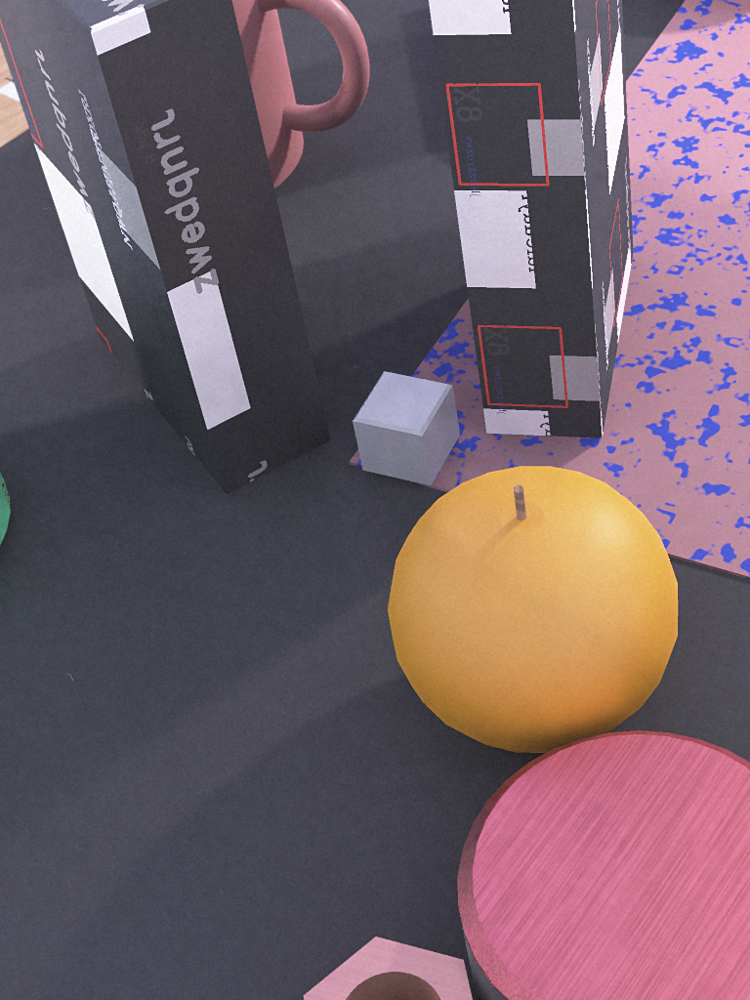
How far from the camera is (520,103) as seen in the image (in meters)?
0.459

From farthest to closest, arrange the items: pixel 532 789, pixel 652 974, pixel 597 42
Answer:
pixel 597 42
pixel 532 789
pixel 652 974

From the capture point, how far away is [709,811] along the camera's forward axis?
40.5cm

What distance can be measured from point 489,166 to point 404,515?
0.379ft

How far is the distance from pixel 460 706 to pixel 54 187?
0.237 meters

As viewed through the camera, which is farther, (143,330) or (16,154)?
(16,154)

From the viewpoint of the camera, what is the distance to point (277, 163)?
66.2 centimetres

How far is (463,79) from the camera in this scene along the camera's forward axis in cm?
45.8

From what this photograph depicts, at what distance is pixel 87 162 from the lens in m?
0.504

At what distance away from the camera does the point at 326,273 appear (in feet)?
2.050

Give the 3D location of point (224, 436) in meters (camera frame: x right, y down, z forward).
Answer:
(-0.047, -0.020, 0.536)

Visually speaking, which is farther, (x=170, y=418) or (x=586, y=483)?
(x=170, y=418)

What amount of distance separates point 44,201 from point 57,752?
0.898 feet

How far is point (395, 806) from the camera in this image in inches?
18.15

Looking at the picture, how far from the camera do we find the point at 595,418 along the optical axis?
1.765ft

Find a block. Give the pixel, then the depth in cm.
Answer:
(406, 428), 52.6 cm

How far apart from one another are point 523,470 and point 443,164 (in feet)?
0.802

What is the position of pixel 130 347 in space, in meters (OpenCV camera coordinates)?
(-0.082, -0.051, 0.576)
